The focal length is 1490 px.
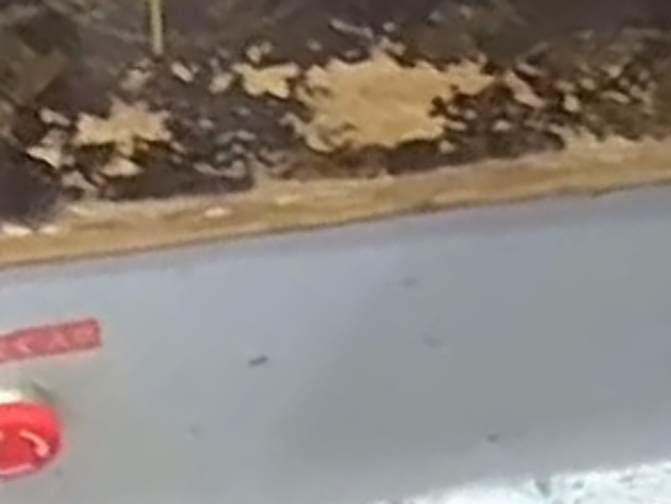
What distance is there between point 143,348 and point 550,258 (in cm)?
15.4

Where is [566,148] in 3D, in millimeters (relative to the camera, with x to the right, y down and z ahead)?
(80, -36, 523)

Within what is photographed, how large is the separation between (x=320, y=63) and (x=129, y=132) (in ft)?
0.262

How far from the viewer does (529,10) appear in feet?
1.907

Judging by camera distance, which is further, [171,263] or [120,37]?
[120,37]

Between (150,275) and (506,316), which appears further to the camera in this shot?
(506,316)

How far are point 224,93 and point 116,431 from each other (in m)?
0.144

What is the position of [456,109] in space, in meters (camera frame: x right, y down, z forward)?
(0.043, -0.051, 0.536)

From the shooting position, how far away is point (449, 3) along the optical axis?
576mm

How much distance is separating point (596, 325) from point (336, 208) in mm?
152

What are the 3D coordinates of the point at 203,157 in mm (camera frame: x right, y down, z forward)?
(-46, -33, 512)

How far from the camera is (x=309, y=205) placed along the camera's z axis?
1.656ft

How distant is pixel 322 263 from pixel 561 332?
4.98 inches

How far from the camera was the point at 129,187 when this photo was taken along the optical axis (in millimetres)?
497

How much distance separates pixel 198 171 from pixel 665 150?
162 millimetres

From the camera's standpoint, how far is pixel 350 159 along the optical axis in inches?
20.20

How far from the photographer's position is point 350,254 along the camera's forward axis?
0.528 meters

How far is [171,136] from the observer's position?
20.33 inches

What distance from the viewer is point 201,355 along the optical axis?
1.838ft

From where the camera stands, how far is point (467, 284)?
56.3 centimetres

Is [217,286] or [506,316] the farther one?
[506,316]
